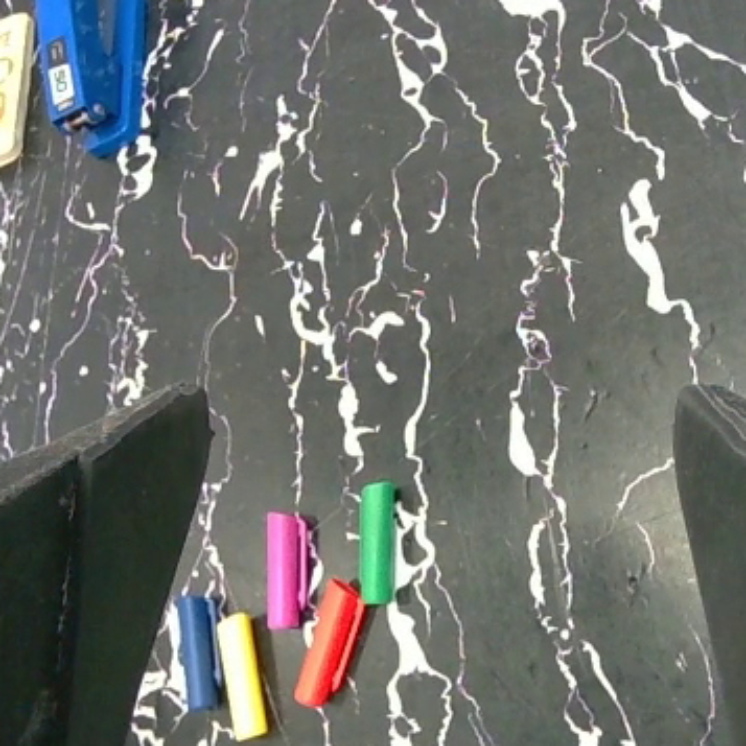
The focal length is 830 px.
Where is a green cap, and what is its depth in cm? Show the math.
Pixel: (379, 496)
Endpoints: (376, 605), (378, 481)
Size in the image = sqrt((378 - 376)^2 + (605 - 481)^2) = 124 px
True size ≈ 4.2 cm
Depth = focal length * true size / size in the image = 830 * 4.2 / 124 = 28.1 cm
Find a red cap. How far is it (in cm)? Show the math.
Pixel: (341, 611)
Endpoints: (312, 707), (349, 585)
Size in the image = sqrt((349 - 312)^2 + (707 - 585)^2) = 127 px
True size ≈ 4.3 cm
Depth = focal length * true size / size in the image = 830 * 4.3 / 127 = 28.1 cm
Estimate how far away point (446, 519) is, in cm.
29.3
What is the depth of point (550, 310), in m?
0.30
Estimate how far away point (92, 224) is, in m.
0.42
